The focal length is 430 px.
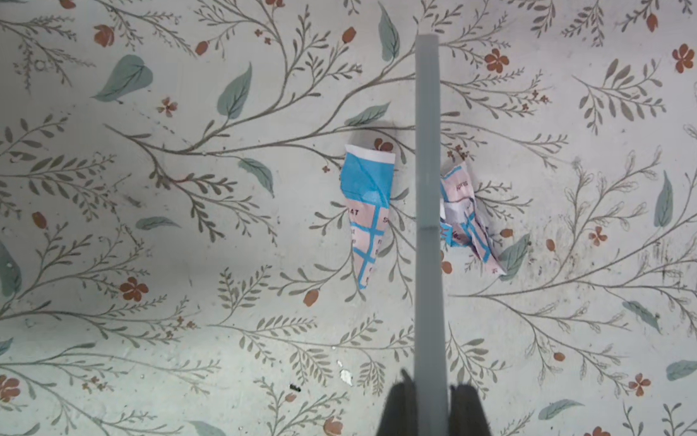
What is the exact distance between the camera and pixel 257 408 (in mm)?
294

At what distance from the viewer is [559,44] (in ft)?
0.787

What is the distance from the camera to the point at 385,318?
278 millimetres

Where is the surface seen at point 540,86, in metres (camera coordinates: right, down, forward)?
(0.122, -0.078, 0.245)

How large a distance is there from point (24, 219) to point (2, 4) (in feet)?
0.369

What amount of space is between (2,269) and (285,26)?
206mm

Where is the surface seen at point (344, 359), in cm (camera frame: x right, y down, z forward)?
(0.1, 8.2, 28.5)

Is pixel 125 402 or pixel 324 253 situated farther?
pixel 125 402

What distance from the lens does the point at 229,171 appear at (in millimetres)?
272

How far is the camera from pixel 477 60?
9.72 inches

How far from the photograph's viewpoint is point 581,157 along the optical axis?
0.819 ft

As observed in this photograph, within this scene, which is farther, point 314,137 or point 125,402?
point 125,402

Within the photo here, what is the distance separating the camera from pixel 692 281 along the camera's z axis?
0.837 feet

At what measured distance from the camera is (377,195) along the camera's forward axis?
0.809 feet

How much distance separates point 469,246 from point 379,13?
14.7 cm

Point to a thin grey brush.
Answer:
[428, 193]

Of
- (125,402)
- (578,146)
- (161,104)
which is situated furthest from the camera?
(125,402)

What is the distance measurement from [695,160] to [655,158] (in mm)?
29
